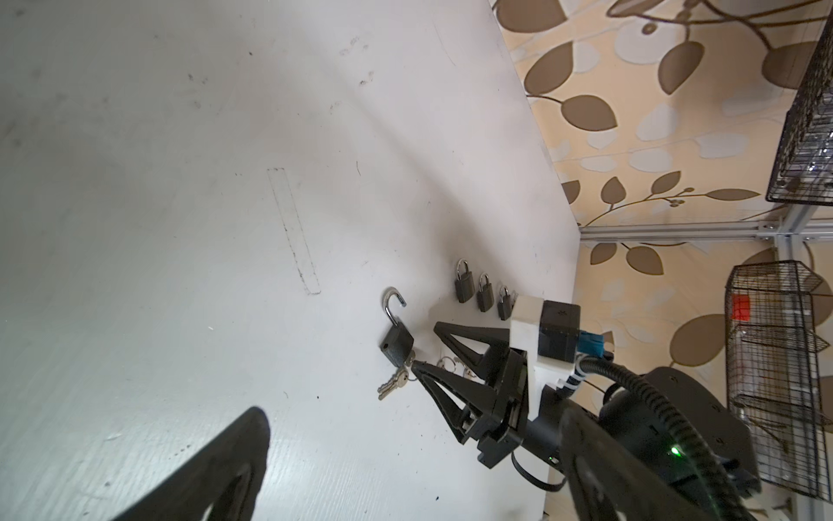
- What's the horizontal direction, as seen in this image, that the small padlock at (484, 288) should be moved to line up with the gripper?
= left
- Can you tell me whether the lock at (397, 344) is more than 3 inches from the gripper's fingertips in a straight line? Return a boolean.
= True
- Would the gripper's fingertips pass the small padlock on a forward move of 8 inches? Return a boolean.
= False
